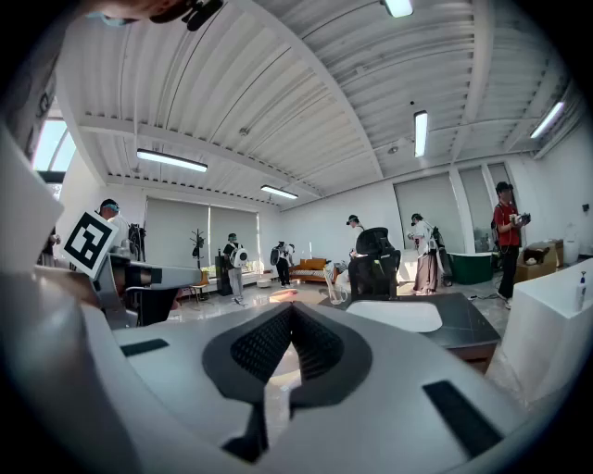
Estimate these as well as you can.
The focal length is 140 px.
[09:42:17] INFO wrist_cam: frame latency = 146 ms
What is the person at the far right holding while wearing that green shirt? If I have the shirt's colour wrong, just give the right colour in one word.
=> Red
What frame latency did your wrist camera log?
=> The logged frame latency was 146 ms.
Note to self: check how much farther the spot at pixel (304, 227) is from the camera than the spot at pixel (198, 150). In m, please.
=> ~3.11 m
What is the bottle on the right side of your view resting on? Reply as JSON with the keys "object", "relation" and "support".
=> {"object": "bottle", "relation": "on", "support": "white counter"}
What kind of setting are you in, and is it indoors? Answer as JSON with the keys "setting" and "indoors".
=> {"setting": "large white room with several people and furniture", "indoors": true}
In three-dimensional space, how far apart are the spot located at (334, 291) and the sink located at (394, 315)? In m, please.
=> ~0.35 m
